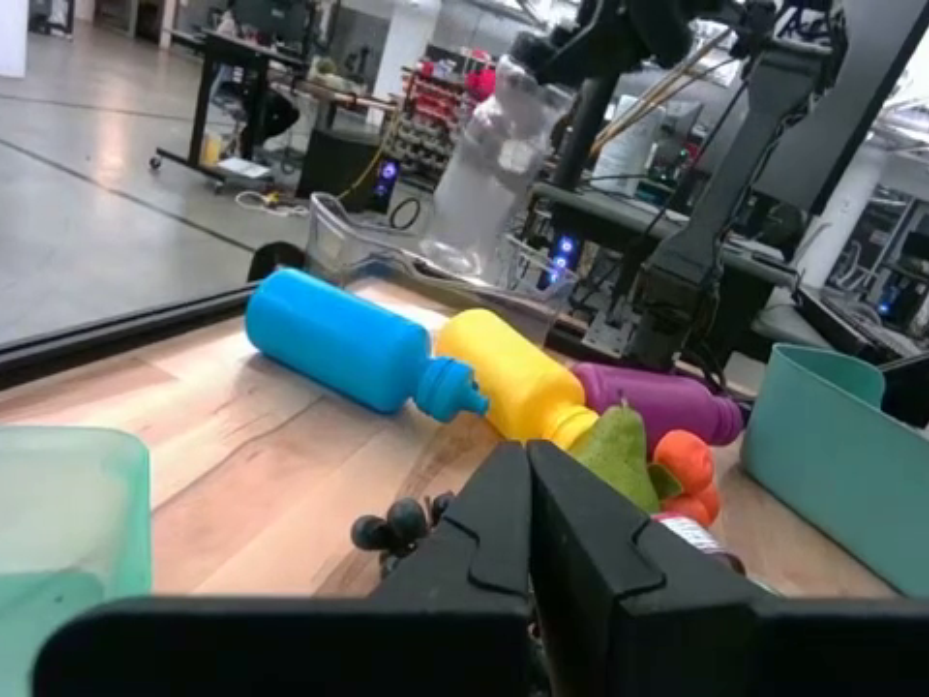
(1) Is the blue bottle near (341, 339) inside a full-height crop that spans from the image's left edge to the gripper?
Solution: Yes.
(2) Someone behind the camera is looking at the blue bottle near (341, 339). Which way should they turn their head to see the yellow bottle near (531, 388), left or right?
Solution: Right.
